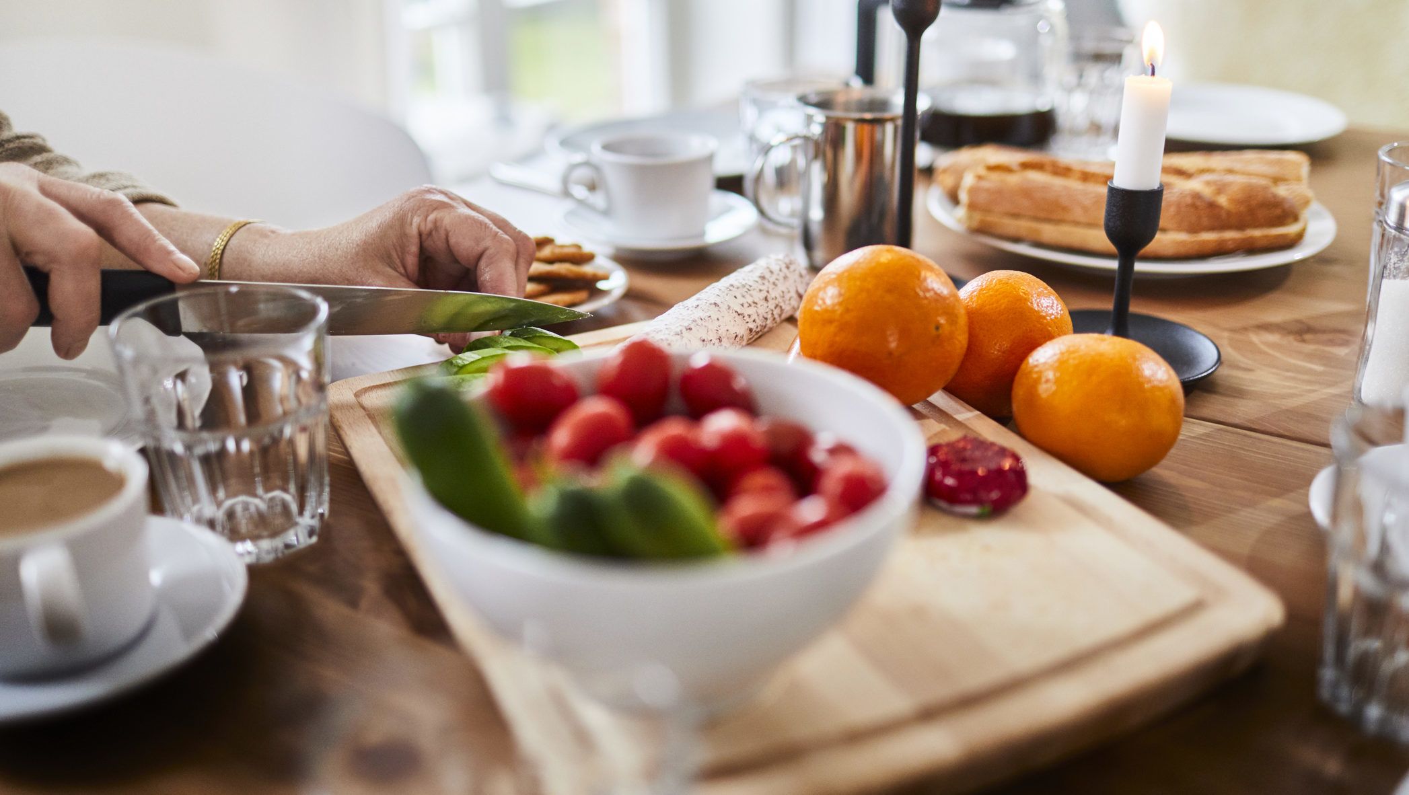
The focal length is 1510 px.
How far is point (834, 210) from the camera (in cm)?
95.0
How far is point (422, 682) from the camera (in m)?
0.597
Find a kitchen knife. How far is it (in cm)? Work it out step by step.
Position in the image: (341, 307)
Edge pixels: (33, 286), (587, 316)
Size in the image = √((587 - 33)² + (316 - 286)²) = 555 px
True size ≈ 29.1 cm
Distance = focal length · true size / size in the image = 1510 · 29.1 / 555 = 79.2 cm
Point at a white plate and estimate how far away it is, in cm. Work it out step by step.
Position in the image: (1157, 267)
Edge pixels: (932, 213), (1323, 249)
Size in the image = √((1323 - 932)² + (249 - 213)²) = 393 px
True size ≈ 24.9 cm
Distance = focal length · true size / size in the image = 1510 · 24.9 / 393 = 95.7 cm
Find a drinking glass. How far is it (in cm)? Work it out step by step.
Position in the image: (233, 407)
Edge pixels: (196, 289), (278, 554)
Size in the image = √((278 - 196)² + (554 - 289)²) = 277 px
True size ≈ 12.2 cm
Distance = focal length · true size / size in the image = 1510 · 12.2 / 277 = 66.5 cm
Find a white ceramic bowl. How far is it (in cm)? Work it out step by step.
Position in the image: (699, 596)
Edge pixels: (496, 626), (923, 469)
Size in the image = √((923 - 496)² + (626 - 469)²) = 455 px
True size ≈ 15.4 cm
Distance = focal length · true size / size in the image = 1510 · 15.4 / 455 = 51.1 cm
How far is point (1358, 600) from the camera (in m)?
0.571
